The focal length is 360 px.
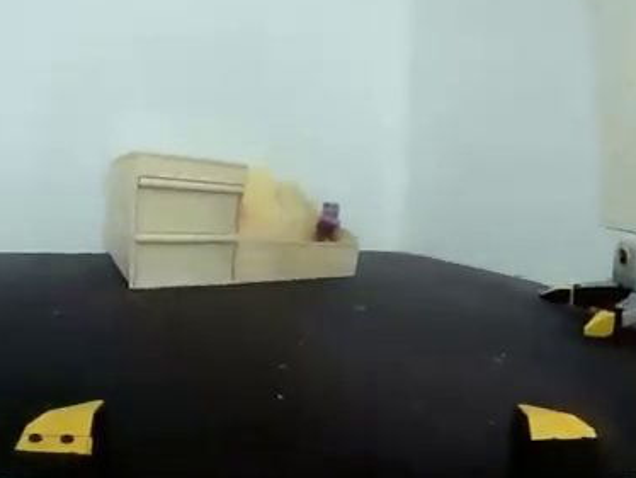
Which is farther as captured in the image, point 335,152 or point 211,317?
point 335,152

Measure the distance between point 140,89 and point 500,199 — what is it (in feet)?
2.565

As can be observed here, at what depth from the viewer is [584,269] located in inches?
24.68

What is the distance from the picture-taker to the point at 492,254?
0.790 metres

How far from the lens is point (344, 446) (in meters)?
0.148

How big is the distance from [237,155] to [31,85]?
0.390m

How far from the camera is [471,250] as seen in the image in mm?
830

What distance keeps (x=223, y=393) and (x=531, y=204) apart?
2.549 feet

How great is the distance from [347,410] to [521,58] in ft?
2.909

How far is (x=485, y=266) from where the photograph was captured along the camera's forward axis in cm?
80.2

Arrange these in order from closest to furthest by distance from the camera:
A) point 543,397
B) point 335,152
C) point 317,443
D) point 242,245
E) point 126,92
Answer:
point 317,443 → point 543,397 → point 242,245 → point 126,92 → point 335,152

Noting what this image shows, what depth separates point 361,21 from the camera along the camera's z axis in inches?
30.36

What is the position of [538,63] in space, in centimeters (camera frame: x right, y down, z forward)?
(52.8, -41.9, 66.7)

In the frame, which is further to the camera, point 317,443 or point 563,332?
point 563,332

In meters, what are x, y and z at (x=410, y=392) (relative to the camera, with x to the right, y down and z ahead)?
(0.059, 0.096, 0.207)

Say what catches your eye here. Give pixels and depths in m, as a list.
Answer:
- table (296, 352): 0.255 m

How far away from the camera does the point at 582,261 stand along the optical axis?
62.9 centimetres

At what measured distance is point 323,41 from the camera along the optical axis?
2.339 feet
